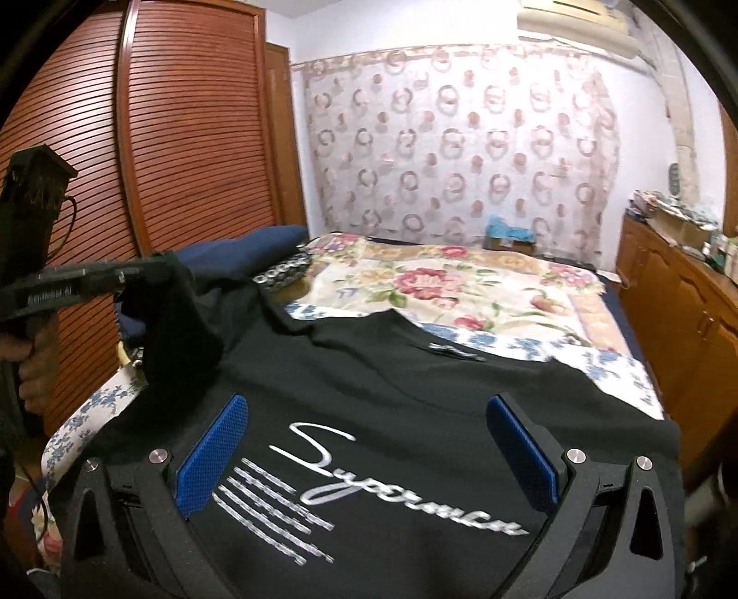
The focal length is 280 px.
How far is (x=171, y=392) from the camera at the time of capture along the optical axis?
0.284 m

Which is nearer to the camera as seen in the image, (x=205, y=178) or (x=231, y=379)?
(x=231, y=379)

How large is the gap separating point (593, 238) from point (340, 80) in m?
2.096

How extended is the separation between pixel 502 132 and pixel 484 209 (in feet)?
1.811

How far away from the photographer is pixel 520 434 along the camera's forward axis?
0.258ft

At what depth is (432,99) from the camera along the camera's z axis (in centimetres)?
144.5

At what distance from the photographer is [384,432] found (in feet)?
0.744

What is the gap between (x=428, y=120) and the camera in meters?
1.539

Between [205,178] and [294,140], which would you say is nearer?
[205,178]

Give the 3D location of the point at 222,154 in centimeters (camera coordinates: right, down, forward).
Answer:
(-61.9, -68.9, 95.6)

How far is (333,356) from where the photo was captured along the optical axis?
0.322 metres

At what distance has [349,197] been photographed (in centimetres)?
210.7

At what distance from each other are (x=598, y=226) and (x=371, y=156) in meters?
1.652

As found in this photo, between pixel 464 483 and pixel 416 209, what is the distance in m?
1.969

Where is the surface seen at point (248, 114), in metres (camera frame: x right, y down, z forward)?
(-0.553, -0.935, 0.989)

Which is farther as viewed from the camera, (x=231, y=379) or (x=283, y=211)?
(x=283, y=211)

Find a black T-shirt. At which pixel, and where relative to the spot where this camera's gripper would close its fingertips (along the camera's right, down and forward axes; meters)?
(369, 368), offset (0.001, 0.020, 0.171)

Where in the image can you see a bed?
[461, 295]

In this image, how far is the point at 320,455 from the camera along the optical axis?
0.214 metres
